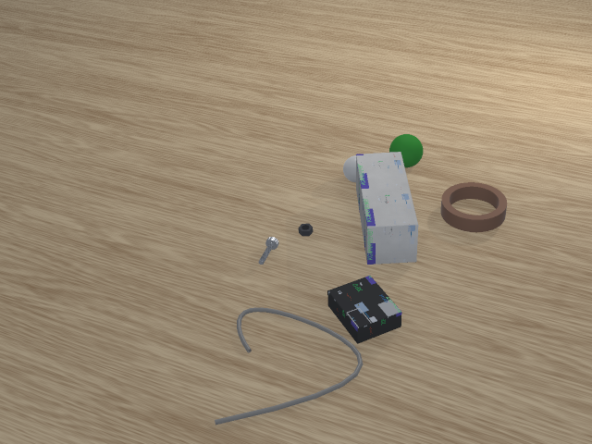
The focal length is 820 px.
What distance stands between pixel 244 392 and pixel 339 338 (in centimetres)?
14.8

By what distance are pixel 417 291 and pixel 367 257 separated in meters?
0.091

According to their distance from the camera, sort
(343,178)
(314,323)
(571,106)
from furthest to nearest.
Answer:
1. (571,106)
2. (343,178)
3. (314,323)

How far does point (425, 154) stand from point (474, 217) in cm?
22.3

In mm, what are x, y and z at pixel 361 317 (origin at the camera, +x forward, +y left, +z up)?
(1072, -85, -125)

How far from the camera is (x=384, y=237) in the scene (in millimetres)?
1171

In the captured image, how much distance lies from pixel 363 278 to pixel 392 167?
22.4 cm

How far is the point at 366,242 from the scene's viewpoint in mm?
1186

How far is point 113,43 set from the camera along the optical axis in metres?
1.866

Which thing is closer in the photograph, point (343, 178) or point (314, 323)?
point (314, 323)

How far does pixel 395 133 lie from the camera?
149.1 centimetres

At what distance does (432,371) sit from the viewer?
1.031 meters

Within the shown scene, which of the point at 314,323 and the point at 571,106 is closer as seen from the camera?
the point at 314,323

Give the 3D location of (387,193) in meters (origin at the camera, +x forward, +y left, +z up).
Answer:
(1.222, -0.136, 0.042)

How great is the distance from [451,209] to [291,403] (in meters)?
0.432

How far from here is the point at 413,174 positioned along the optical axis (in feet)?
4.538

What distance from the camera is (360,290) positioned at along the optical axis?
3.653 feet

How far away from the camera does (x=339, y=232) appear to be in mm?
1266

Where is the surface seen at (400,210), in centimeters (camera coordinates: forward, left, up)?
(118.8, -15.0, 1.7)

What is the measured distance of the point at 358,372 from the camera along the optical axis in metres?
1.030

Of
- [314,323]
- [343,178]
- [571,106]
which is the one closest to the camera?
[314,323]

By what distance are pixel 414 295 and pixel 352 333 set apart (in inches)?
4.75
